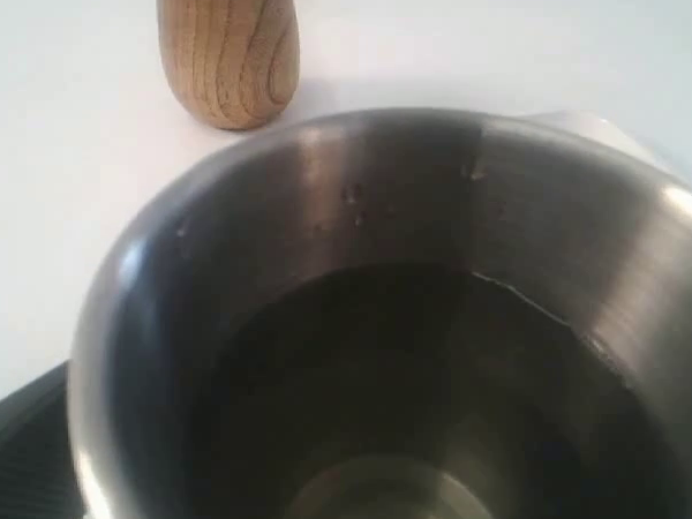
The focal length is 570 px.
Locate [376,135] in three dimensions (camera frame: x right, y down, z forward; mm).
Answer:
(5, -22, 100)

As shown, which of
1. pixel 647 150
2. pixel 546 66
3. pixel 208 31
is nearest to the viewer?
pixel 208 31

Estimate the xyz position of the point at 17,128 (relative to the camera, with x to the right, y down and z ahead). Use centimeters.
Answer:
(-19.4, -7.8, 33.3)

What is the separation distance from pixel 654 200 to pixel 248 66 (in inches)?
9.46

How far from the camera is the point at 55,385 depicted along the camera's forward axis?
0.319 feet

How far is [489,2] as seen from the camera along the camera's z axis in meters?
0.518

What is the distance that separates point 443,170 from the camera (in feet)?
0.343

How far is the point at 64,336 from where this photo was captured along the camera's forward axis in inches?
8.76

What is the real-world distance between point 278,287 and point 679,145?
0.332 metres

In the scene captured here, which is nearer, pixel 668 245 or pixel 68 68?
pixel 668 245

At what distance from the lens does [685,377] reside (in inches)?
3.56

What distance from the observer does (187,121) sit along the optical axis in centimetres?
34.9

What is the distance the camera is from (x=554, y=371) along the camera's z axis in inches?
4.70

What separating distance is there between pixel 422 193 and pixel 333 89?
0.287 meters

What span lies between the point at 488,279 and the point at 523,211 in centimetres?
1.9

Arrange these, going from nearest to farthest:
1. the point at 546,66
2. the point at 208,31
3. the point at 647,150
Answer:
the point at 208,31 < the point at 647,150 < the point at 546,66

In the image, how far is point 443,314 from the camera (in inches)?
5.07

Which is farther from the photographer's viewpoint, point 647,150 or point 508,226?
point 647,150

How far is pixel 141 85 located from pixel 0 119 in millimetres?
87

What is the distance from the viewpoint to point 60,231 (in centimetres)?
26.8

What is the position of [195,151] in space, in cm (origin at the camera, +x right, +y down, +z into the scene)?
(-8.7, -6.2, 32.4)

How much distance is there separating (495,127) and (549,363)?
2.03 inches

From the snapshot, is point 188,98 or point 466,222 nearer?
point 466,222
